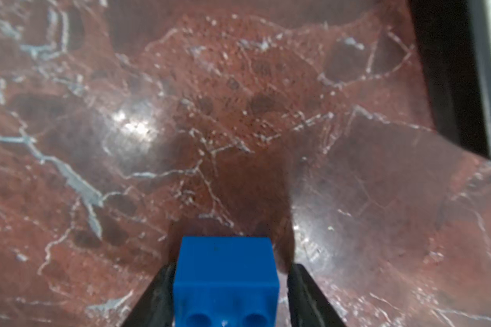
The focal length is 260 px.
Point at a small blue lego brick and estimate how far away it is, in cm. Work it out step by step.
Position in the image: (225, 292)
Edge pixels: (173, 299), (277, 299)
Apparent size = 277 - 173 = 104 px
Real size ≈ 3.2 cm
Depth = focal length · real size / apparent size = 260 · 3.2 / 104 = 8.0 cm
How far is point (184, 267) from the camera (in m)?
0.082
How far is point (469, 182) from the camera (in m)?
0.089
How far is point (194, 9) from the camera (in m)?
0.070
